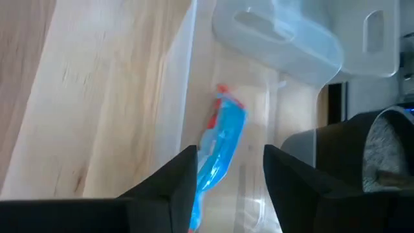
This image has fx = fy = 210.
Is the light blue bar seen at (222, 142) positioned less than 2.9 centimetres from the arm's fingertips?
Answer: No
